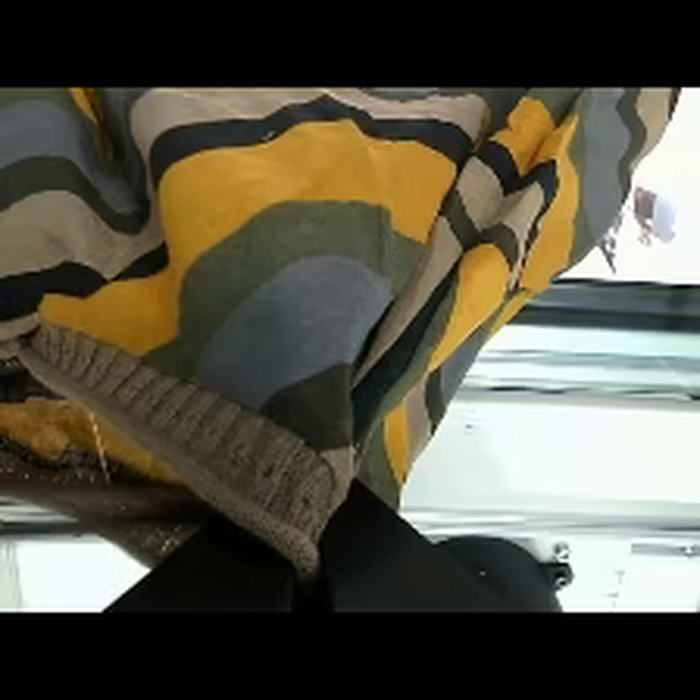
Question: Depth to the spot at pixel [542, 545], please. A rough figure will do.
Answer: about 0.45 meters

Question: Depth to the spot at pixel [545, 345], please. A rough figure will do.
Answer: about 0.40 meters

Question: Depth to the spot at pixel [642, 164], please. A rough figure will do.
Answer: about 0.35 meters

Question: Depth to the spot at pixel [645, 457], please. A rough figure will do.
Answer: about 0.43 meters

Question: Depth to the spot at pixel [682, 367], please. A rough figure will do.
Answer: about 0.40 meters

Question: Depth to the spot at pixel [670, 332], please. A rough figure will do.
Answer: about 0.39 meters

